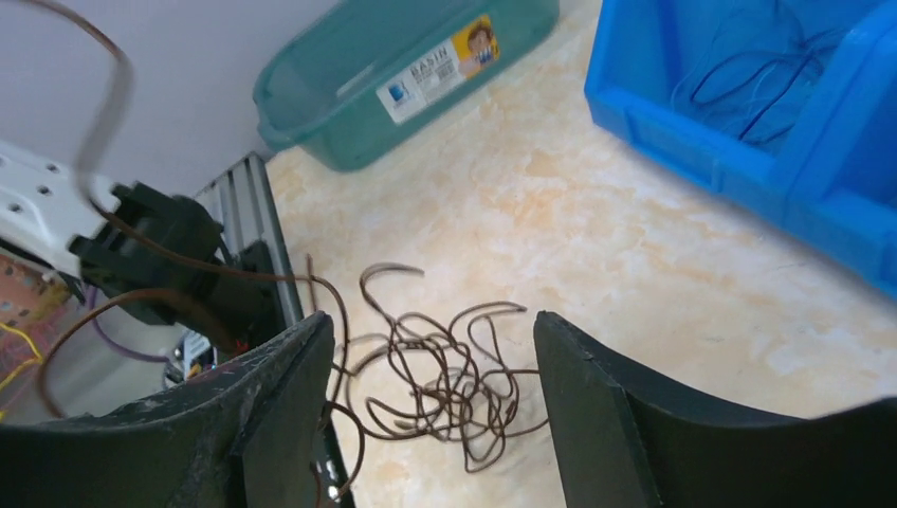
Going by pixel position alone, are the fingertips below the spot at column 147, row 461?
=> No.
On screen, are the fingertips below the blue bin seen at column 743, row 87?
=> Yes.
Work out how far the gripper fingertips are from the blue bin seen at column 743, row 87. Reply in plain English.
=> 30.9 centimetres away.
